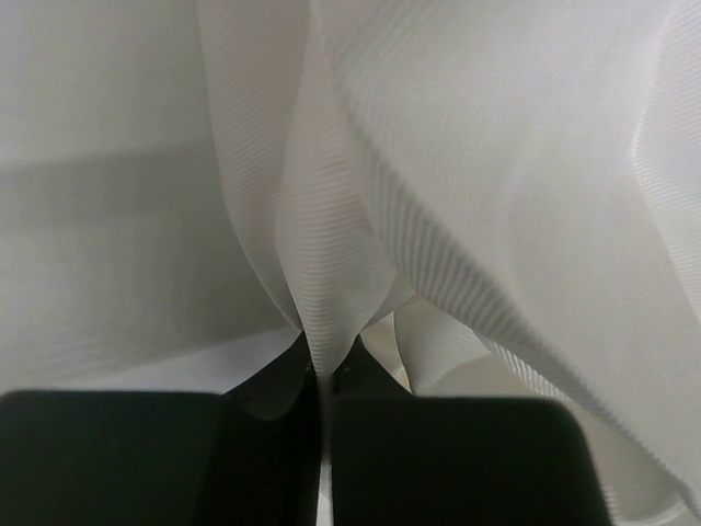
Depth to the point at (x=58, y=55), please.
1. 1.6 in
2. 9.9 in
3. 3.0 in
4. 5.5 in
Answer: 3. 3.0 in
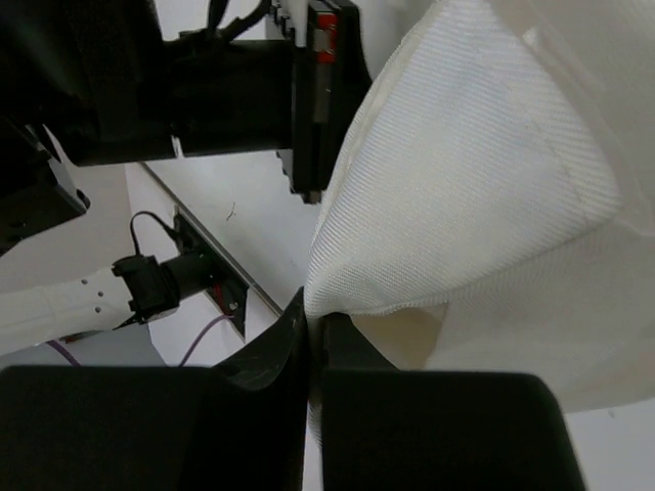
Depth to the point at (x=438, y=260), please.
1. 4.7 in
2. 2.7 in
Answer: 1. 4.7 in
